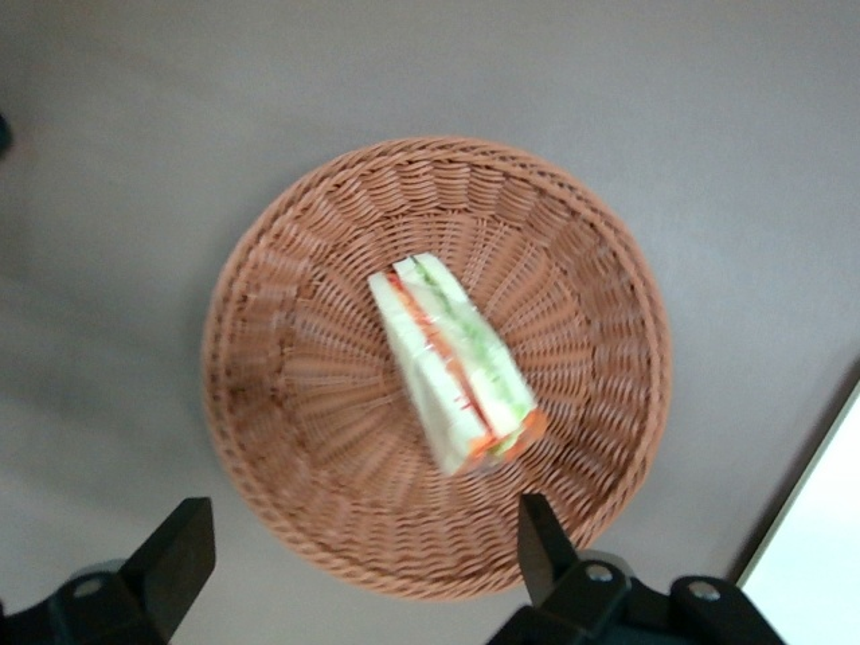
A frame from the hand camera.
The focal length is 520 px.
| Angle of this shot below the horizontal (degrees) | 83 |
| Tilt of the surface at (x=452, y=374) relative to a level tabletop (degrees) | 52 |
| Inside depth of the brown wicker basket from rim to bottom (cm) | 4 |
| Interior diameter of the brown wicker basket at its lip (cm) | 27 |
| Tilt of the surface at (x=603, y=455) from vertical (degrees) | 33 |
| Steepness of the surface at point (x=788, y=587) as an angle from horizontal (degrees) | 1 |
